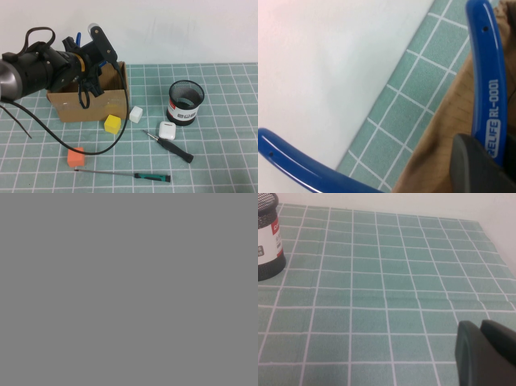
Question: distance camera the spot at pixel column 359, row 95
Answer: About 33.8 cm.

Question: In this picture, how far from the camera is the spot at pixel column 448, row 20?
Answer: About 32.8 cm.

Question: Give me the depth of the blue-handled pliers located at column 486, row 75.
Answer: About 10.4 cm.

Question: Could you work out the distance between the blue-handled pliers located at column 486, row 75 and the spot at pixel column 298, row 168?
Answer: About 8.5 cm.

